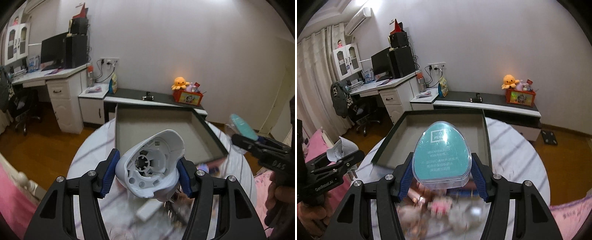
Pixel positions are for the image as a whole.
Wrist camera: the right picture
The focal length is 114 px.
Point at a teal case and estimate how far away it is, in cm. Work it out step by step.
Position in the image: (441, 153)
Endpoints: (412, 156), (470, 154)
Apparent span = √((470 − 412)² + (156 − 154)²) = 58 px
True span ≈ 5.0 cm
Distance from the camera = focal length × true span ÷ apparent span = 114 × 5.0 ÷ 58 = 9.8 cm
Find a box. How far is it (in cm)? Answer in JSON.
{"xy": [400, 142], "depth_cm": 36.1}
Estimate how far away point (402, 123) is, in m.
0.39
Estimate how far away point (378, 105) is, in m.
2.19
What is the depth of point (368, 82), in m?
1.82
